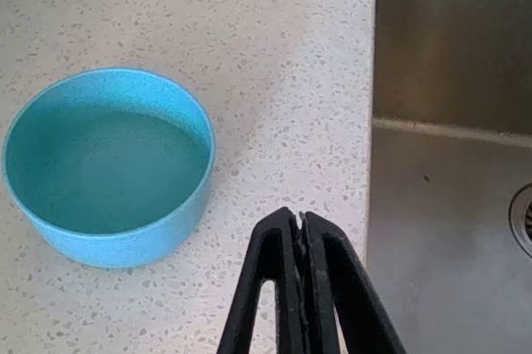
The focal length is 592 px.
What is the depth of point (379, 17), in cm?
46.4
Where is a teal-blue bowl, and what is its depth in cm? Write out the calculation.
Position in the image: (109, 165)
Edges: (2, 168), (212, 168)
Size in pixels = 212 - 2 = 210 px
Physical size ≈ 12.4 cm
Distance from the camera = focal length · physical size / size in pixels = 592 · 12.4 / 210 = 35.0 cm
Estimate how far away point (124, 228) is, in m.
0.361
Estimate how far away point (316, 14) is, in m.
0.453
